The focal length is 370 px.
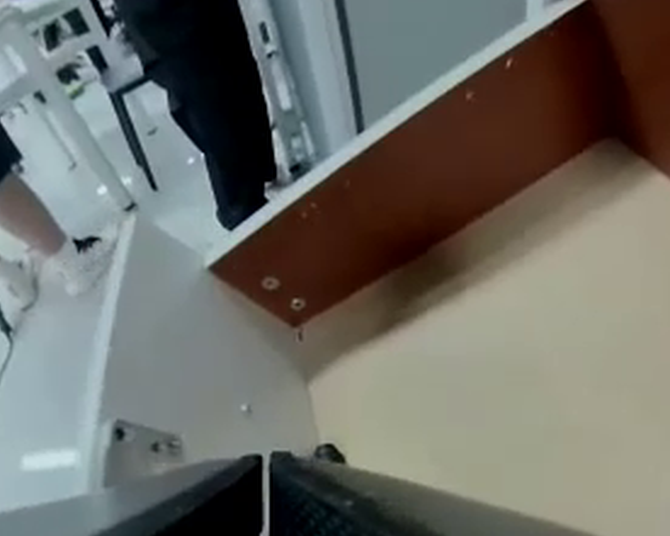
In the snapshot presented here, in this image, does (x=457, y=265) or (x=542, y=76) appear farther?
(x=457, y=265)

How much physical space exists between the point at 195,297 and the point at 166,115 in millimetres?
1848

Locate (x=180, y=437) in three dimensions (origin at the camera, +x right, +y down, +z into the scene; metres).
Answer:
(-0.064, 0.073, 0.138)

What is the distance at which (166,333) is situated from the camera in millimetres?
167

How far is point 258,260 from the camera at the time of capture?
23.5cm

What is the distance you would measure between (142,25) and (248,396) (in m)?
0.773

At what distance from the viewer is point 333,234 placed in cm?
23.3

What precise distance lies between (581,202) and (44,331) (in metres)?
1.283

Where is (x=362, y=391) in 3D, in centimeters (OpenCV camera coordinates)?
(2.0, 8.3, 24.1)

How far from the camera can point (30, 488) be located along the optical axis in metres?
0.633

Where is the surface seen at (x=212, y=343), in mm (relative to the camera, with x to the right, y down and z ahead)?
(-68, 43, 196)

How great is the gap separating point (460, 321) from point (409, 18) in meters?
0.445

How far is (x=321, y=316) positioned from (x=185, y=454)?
0.170 metres

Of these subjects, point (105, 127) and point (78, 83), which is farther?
point (78, 83)

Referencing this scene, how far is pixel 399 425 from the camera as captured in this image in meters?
0.215

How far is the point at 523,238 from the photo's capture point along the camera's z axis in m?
0.227

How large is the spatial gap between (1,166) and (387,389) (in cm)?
99.0

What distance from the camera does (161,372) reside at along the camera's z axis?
0.493ft

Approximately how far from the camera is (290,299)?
10.67 inches

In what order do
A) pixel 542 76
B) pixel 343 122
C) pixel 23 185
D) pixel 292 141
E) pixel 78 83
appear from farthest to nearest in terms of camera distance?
1. pixel 78 83
2. pixel 292 141
3. pixel 23 185
4. pixel 343 122
5. pixel 542 76

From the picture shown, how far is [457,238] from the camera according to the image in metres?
0.257

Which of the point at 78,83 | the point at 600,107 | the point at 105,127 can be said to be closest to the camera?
the point at 600,107

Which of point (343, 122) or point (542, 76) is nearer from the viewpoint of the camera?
point (542, 76)
